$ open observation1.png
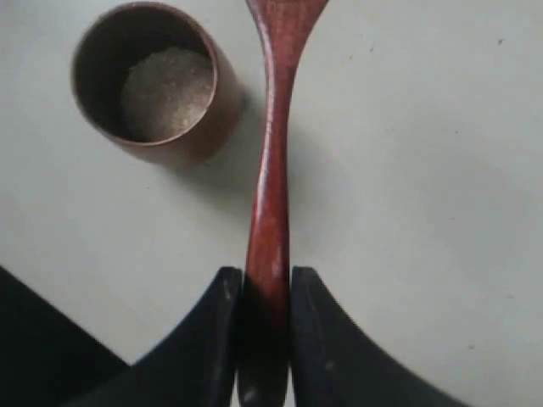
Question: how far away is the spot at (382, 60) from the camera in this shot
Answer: Estimated at 10.3 inches.

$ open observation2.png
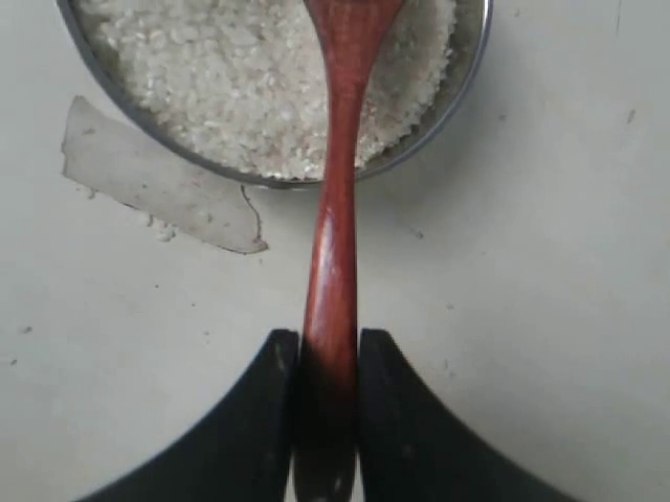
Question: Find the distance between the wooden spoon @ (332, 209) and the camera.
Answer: It's roughly 4.6 inches from the lens.

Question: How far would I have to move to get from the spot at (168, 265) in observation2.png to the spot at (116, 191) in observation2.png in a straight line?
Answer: Just about 1.4 inches.

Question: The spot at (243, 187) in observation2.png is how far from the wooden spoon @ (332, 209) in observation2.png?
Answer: I'd say 4.2 inches.

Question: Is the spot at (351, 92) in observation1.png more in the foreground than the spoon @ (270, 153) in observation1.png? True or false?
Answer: false

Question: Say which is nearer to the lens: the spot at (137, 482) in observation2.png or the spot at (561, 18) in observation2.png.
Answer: It's the spot at (137, 482) in observation2.png.

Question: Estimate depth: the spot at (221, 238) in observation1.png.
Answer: Around 10.2 inches.

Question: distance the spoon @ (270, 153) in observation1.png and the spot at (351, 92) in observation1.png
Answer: About 6.2 inches, straight-line.

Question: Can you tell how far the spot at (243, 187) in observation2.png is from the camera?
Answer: It's about 8.6 inches away.

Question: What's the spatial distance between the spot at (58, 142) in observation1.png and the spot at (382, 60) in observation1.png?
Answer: Close to 8.2 inches.

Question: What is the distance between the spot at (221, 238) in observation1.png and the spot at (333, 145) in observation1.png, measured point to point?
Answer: Best guess: 3.6 inches.

